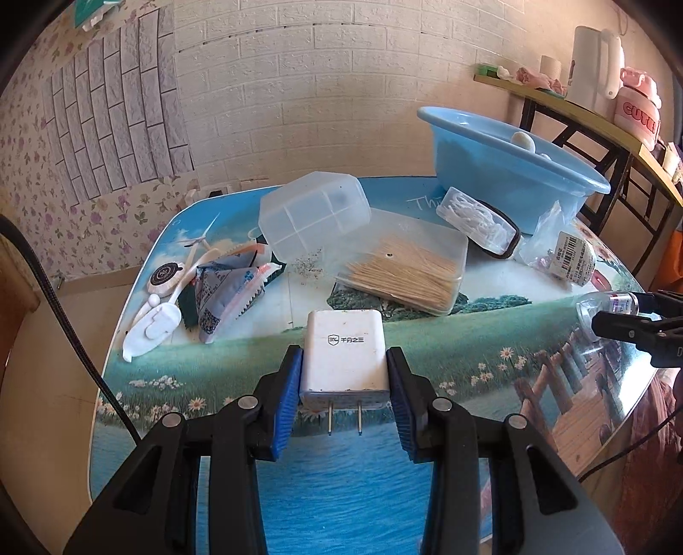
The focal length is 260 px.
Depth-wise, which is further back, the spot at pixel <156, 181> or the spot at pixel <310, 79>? spot at pixel <156, 181>
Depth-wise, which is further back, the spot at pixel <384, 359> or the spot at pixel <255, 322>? spot at pixel <255, 322>
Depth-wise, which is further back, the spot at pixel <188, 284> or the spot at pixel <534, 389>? spot at pixel <188, 284>
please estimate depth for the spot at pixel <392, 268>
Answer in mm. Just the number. 175
